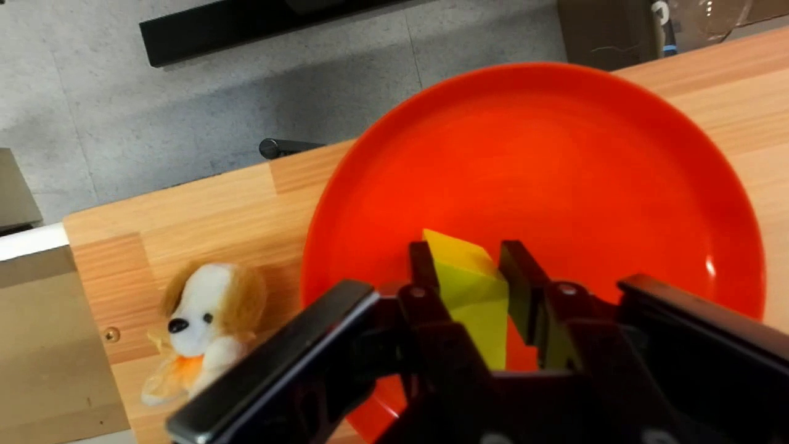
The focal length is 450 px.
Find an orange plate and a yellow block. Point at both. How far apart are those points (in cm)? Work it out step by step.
Orange plate: at (555, 166), depth ~ 17.7 cm
Yellow block: at (473, 296), depth ~ 16.5 cm
Offset across the image ~ 6.0 cm
Depth offset = 17.7 - 16.5 = 1.2 cm
Distance = sqrt(offset across the image**2 + depth offset**2) = sqrt(6.0**2 + 1.2**2) = 6.1 cm
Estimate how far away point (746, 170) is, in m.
0.180
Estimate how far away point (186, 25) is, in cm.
73.5
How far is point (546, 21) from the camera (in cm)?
73.6
